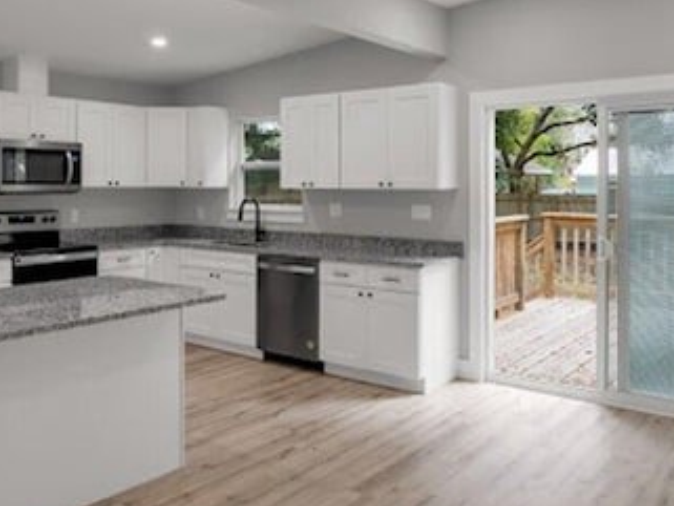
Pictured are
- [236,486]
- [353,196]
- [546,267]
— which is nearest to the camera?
[236,486]

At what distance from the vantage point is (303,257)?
16.7 ft

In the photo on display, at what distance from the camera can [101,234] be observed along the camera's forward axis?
603 cm

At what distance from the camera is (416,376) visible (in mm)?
4698

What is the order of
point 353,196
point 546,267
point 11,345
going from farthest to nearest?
point 546,267 > point 353,196 > point 11,345

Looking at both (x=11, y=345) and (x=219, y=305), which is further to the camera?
(x=219, y=305)

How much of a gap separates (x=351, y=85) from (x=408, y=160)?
39.2 inches

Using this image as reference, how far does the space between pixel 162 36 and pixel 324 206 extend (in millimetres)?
1939

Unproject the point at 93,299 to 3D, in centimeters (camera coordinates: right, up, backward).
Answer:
(-106, -20, -283)

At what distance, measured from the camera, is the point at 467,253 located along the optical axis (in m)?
5.06

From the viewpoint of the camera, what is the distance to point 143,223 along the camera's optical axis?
651cm

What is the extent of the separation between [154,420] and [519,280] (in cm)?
493

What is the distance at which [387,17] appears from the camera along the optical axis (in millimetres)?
4340

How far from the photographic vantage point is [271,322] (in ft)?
17.3

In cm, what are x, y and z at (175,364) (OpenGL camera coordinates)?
(-78, -53, -321)

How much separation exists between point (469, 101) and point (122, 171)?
302cm

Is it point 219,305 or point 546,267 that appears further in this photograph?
point 546,267

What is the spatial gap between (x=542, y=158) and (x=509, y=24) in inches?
126

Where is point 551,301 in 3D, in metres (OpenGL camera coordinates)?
(2.17, -0.47, -7.55)

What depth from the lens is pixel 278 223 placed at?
606cm

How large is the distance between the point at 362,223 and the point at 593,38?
2096mm

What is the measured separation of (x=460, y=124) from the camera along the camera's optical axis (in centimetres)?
499

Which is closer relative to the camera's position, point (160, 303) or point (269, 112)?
point (160, 303)
